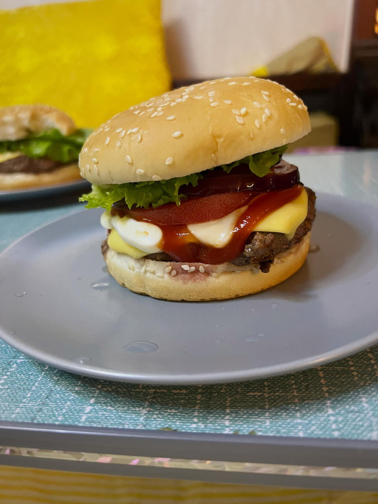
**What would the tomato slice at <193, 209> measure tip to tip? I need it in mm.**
approx. 63 millimeters

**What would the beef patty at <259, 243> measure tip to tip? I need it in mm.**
approx. 100 millimeters

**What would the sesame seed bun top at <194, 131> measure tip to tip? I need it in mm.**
approx. 109 millimeters

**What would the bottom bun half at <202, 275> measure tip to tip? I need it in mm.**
approx. 91 millimeters

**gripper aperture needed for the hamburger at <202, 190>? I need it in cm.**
approx. 11.1 centimeters

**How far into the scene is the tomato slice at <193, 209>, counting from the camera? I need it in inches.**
approx. 12.7 inches

